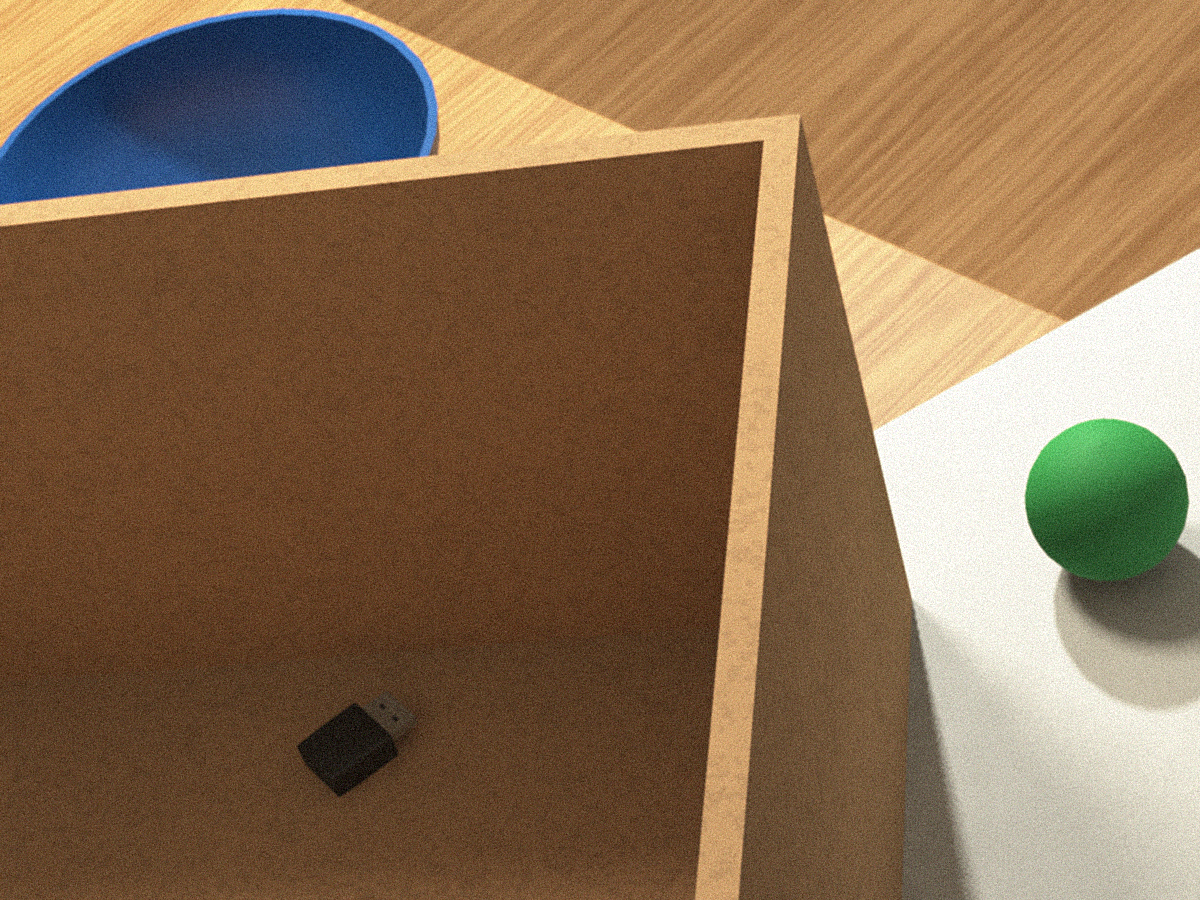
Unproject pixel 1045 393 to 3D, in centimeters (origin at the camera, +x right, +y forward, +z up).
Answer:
(12.6, 87.6, 1.6)

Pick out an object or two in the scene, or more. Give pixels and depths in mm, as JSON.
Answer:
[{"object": "ball", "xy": [1106, 499], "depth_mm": 792}]

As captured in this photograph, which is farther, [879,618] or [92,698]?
[92,698]

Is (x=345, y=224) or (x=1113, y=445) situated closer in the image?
(x=345, y=224)

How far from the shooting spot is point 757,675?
60.1cm

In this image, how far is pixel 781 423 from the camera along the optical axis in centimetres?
65.4

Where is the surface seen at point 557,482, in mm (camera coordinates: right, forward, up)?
(-11, 802, -8)

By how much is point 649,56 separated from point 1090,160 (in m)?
0.324

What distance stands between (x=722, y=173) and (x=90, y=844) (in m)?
0.263

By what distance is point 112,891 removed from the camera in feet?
2.690

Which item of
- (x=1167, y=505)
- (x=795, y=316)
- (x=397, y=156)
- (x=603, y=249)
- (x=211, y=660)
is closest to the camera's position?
(x=795, y=316)

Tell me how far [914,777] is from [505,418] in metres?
0.139

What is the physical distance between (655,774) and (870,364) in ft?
0.528

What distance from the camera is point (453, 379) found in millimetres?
779

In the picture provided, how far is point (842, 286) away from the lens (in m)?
0.931

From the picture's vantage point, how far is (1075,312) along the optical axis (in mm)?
1768

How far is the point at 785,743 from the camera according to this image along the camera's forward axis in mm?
624

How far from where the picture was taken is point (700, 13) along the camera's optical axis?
2047 millimetres
